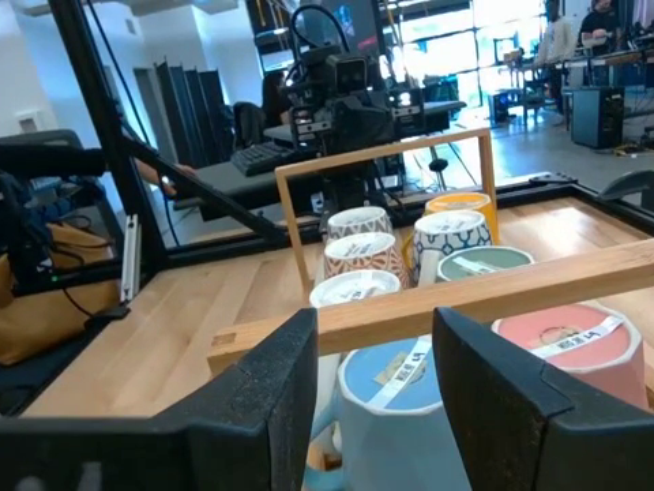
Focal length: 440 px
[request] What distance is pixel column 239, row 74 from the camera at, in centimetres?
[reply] Depth: 492.1 cm.
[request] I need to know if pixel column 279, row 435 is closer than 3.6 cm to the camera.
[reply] Nope
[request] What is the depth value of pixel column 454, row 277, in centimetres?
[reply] Pixel column 454, row 277 sits about 32.0 cm away.
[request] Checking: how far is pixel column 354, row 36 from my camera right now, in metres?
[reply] Maybe 1.128 m.
